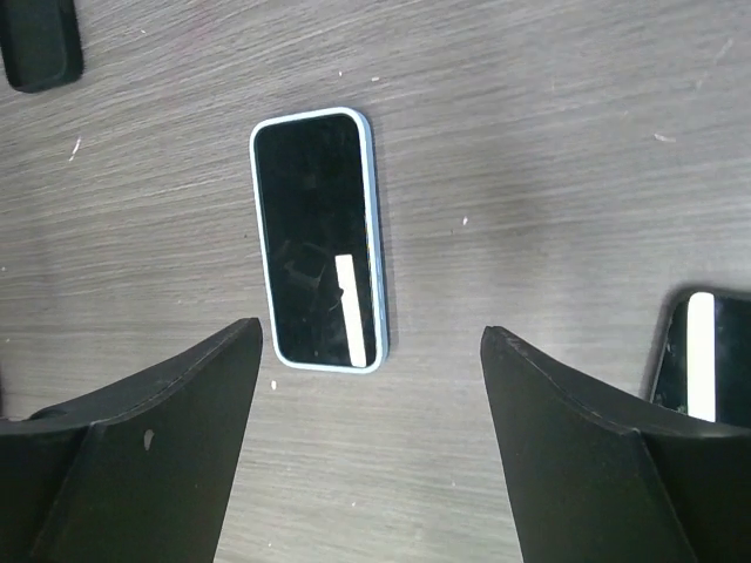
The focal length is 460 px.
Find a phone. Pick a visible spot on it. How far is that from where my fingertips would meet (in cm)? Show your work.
Where the fingertips would meet: at (368, 336), depth ≈ 14.9 cm
Phone: at (311, 157), depth ≈ 26.0 cm
Forward = object depth - fingertip depth = 26.0 - 14.9 = 11.1 cm
Right of the fingertips ≈ -3.4 cm
Down from the fingertips ≈ -8.8 cm
Distance = sqrt(forward^2 + right^2 + down^2) = sqrt(11.1^2 + (-3.4)^2 + (-8.8)^2) = 14.6 cm
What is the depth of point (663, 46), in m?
0.19
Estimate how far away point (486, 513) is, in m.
0.27
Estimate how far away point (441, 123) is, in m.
0.24
